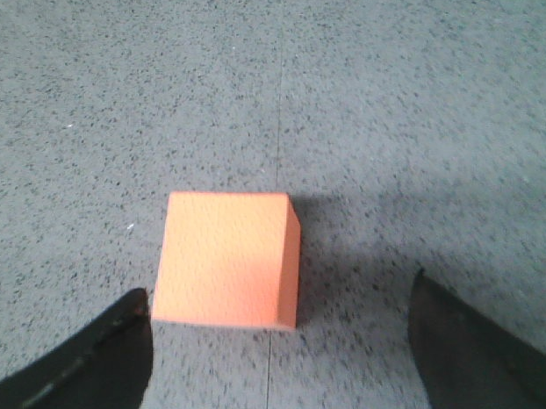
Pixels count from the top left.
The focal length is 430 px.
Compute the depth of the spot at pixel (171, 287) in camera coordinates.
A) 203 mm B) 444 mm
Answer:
A) 203 mm
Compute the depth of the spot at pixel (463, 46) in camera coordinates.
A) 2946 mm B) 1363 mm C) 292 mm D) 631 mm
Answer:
C) 292 mm
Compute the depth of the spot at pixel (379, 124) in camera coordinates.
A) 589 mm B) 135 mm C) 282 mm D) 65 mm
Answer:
C) 282 mm
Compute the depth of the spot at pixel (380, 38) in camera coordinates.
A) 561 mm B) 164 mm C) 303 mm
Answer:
C) 303 mm
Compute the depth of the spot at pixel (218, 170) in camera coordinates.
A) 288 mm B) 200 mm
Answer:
A) 288 mm
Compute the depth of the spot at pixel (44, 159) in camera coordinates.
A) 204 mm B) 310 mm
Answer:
B) 310 mm
